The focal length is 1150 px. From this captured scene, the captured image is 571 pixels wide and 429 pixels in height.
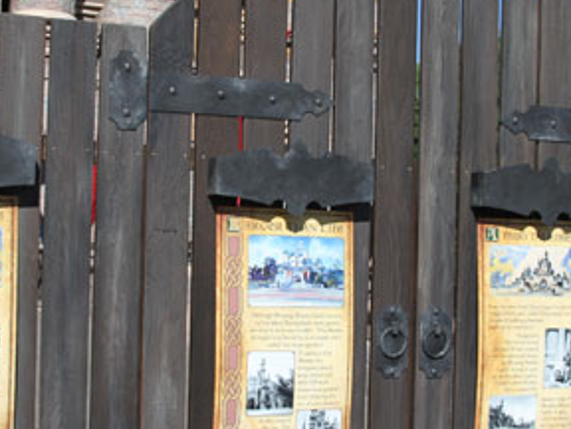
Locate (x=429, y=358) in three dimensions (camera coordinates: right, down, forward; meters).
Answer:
(0.64, 0.63, 5.07)

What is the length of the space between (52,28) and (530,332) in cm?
253

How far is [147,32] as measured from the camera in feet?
15.0

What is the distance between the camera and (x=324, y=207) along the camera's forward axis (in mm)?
4808

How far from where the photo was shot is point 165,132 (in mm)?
4616

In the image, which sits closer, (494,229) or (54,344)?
(54,344)

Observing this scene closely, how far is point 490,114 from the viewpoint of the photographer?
5.27 metres

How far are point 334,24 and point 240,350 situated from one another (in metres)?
1.45

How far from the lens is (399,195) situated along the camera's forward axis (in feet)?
16.5

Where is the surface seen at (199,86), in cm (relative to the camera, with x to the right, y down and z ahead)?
(-35, -52, 465)

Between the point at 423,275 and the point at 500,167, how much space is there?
2.05 ft

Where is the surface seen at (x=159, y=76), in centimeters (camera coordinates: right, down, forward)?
(-50, -55, 460)

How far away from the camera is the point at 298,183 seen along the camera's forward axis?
4703 mm

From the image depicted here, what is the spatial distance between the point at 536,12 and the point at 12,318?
2.79 meters

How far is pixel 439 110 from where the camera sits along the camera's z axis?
5.14 meters

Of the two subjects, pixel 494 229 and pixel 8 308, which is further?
pixel 494 229

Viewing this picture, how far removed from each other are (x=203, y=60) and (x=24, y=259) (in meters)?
1.08

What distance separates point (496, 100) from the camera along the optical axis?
5281mm

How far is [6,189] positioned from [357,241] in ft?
4.87

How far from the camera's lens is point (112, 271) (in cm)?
454
